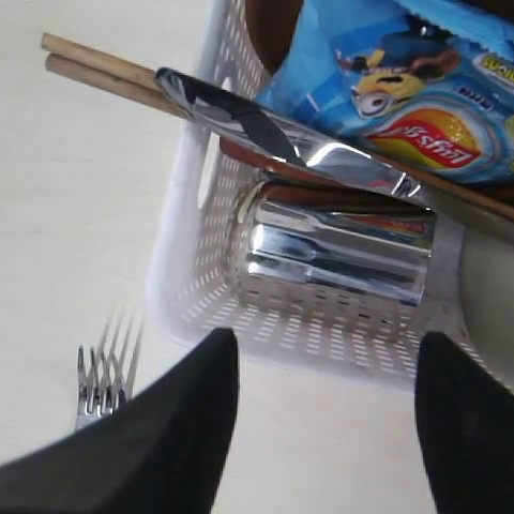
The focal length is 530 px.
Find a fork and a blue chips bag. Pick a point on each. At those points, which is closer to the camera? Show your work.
Fork: at (105, 390), depth ≈ 27.8 cm
Blue chips bag: at (436, 85), depth ≈ 16.8 cm
Comparison: 16.8 < 27.8
Closer to the camera: blue chips bag
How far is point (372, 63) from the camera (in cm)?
16.1
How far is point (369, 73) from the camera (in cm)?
16.5
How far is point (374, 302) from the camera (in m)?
0.225
